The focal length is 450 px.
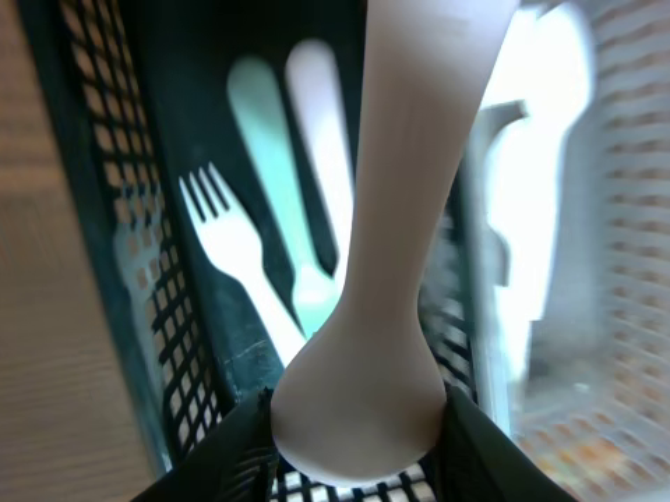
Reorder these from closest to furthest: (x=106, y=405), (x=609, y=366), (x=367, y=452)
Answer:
(x=367, y=452) < (x=106, y=405) < (x=609, y=366)

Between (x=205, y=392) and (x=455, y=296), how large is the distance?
4.75 inches

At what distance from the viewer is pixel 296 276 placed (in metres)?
0.233

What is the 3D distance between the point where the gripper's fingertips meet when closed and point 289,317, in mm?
143

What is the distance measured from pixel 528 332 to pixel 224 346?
17.3 cm

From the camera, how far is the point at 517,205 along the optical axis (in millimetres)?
247

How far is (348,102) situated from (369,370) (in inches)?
6.58

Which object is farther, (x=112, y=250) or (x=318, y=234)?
(x=318, y=234)

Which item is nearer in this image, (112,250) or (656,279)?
(112,250)

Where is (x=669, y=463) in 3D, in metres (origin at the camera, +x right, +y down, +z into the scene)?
(0.172, 0.110, 0.226)

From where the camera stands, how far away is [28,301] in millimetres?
222

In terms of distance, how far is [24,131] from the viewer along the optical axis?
20.9cm

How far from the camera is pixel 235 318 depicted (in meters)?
0.231

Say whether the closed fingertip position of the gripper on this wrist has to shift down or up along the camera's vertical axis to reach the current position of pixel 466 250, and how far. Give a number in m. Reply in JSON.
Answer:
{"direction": "up", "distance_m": 0.034}

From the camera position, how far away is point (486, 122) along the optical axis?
23.6 centimetres

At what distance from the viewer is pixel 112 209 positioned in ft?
0.478

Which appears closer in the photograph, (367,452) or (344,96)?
(367,452)

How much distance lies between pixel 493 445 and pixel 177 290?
161 mm

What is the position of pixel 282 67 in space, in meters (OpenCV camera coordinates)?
(-0.025, -0.087, 0.214)

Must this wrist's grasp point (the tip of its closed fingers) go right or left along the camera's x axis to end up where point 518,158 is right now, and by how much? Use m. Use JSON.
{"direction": "right", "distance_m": 0.097}

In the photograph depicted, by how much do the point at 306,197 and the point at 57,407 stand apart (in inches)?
6.53

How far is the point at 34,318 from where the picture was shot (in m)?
0.224

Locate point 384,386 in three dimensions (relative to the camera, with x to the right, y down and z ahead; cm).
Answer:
(0.9, 2.5, 8.3)

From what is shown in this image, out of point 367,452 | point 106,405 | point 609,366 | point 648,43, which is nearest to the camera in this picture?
point 367,452

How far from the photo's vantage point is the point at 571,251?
25.7 cm

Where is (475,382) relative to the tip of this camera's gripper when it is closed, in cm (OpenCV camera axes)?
(5.2, 1.7, 7.7)

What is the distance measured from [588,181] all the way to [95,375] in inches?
11.14
